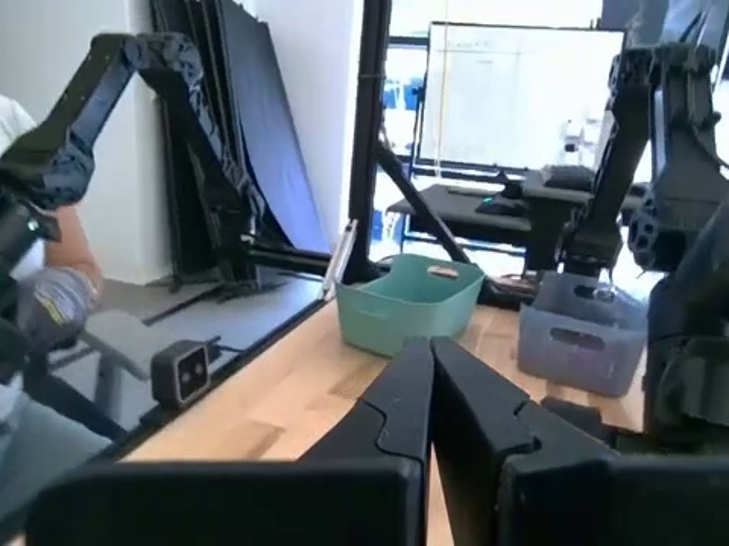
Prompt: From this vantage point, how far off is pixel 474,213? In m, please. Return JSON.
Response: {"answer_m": 1.22}

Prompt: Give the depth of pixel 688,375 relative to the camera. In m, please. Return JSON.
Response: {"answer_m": 0.26}

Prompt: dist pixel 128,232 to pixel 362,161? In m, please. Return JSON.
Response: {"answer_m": 2.56}

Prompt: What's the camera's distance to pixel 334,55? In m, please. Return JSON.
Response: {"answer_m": 3.40}

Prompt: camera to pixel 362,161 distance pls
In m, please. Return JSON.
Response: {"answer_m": 0.78}

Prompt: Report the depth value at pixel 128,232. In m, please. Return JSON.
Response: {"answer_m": 2.94}

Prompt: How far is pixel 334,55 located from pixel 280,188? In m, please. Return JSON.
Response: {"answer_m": 1.01}

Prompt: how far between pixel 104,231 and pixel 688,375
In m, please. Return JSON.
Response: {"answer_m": 3.22}

